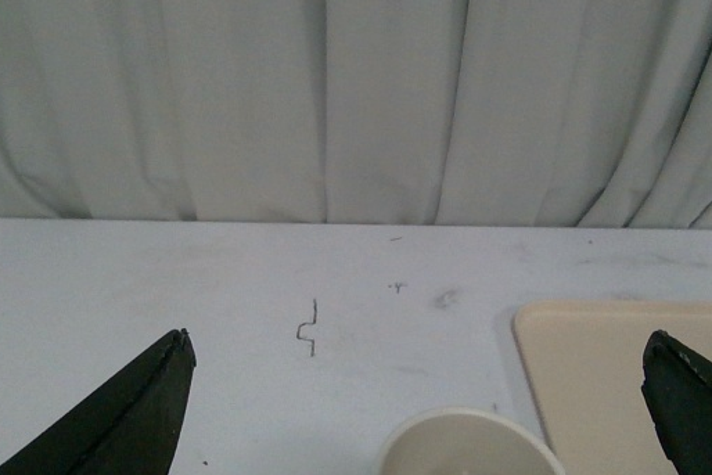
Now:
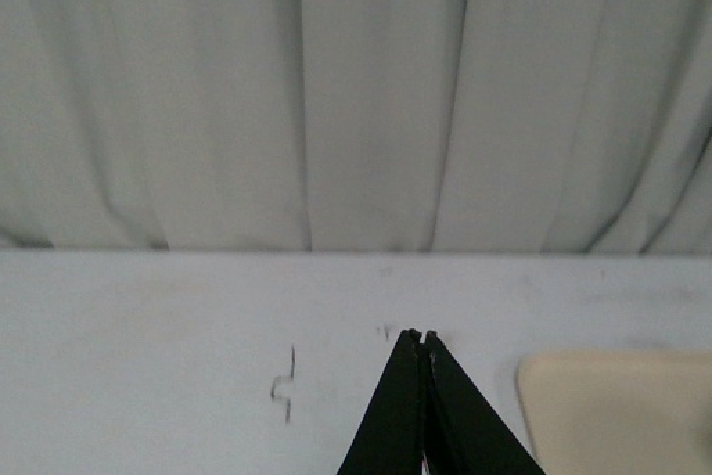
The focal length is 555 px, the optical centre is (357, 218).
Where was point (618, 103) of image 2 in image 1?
[602, 86]
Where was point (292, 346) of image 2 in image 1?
[314, 299]
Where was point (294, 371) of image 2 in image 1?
[316, 319]
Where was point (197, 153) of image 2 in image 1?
[229, 129]
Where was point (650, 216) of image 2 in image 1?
[632, 191]
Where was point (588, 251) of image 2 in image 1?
[577, 223]
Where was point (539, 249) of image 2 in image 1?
[533, 222]
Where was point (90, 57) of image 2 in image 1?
[139, 42]
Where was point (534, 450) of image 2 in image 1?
[527, 380]
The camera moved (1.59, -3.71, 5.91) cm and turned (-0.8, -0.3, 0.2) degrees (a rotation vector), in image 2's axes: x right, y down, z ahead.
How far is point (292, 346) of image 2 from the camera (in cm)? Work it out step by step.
Same point in image 1: (314, 299)
Lens distortion: small
Without the rotation = (314, 299) rotated by (0.8, 0.3, -0.2) degrees = (317, 291)
Parallax in y = 291 - 346 = -55 px
Pixels from centre = 291 - 218 = 73 px
Depth = (focal length * move down - pixels from centre * move ahead) / parallax = (555 * (-3.71) - 73 * 5.91) / (-55) = (-2059.05 - 431.43) / (-55) = -2490.48 / (-55) = 45.3 cm
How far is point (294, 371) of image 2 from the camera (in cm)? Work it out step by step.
Same point in image 1: (316, 319)
Lens distortion: small
Without the rotation = (316, 319) rotated by (0.8, 0.3, -0.2) degrees = (319, 311)
Parallax in y = 311 - 371 = -60 px
Pixels from centre = 311 - 218 = 93 px
Depth = (focal length * move down - pixels from centre * move ahead) / parallax = (555 * (-3.71) - 93 * 5.91) / (-60) = (-2059.05 - 549.63) / (-60) = -2608.68 / (-60) = 43.5 cm
